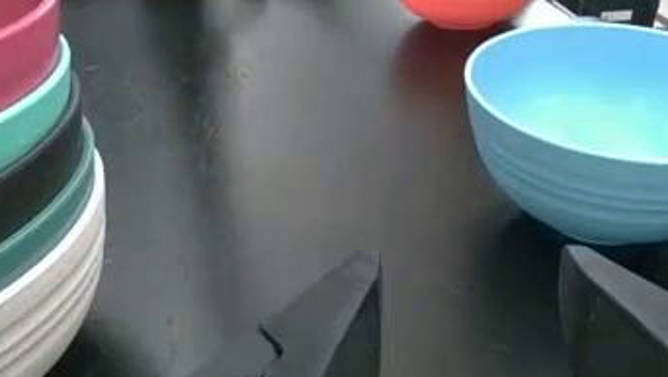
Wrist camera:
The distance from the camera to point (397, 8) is 0.596 meters.
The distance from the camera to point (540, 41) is 0.342 meters.
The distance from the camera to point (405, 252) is 0.307 meters.
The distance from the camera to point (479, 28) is 0.534 meters.
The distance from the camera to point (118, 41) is 0.538 meters.
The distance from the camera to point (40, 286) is 0.192 meters.
